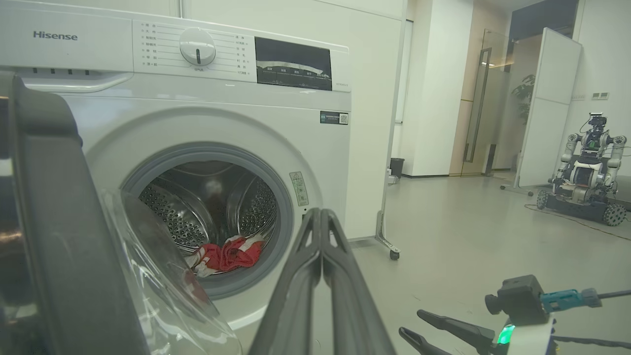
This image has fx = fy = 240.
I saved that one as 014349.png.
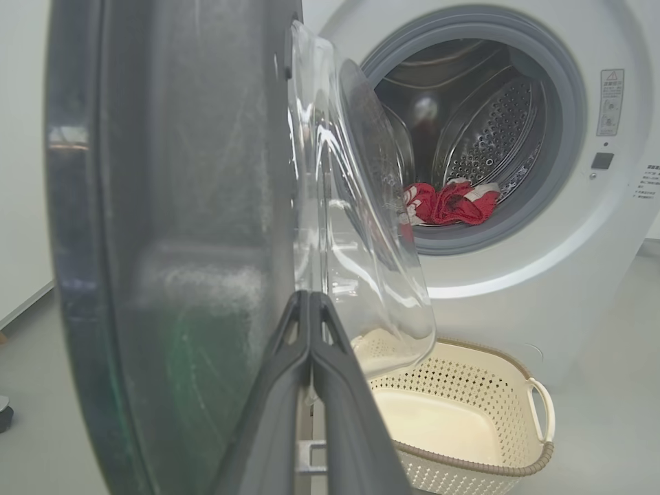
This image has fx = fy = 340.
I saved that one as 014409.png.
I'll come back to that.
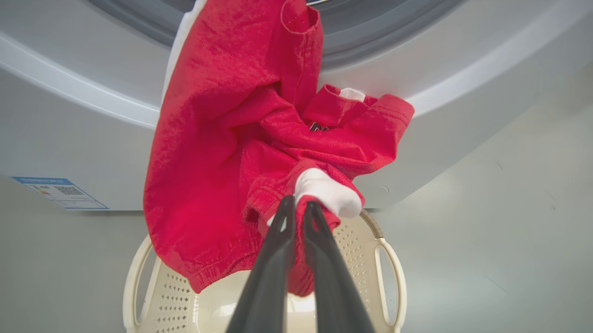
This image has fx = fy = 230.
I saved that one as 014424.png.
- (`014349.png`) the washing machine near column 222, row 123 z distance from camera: 407 mm
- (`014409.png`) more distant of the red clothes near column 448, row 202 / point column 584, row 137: The red clothes near column 448, row 202
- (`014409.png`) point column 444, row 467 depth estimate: 408 mm
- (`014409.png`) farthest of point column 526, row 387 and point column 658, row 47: Point column 526, row 387
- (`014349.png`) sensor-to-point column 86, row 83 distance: 328 mm
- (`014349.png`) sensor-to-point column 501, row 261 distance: 1332 mm
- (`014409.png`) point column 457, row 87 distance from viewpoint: 651 mm
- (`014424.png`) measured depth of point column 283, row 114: 164 mm
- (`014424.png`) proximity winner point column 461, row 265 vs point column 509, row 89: Point column 509, row 89
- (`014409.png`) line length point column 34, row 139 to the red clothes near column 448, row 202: 881 mm
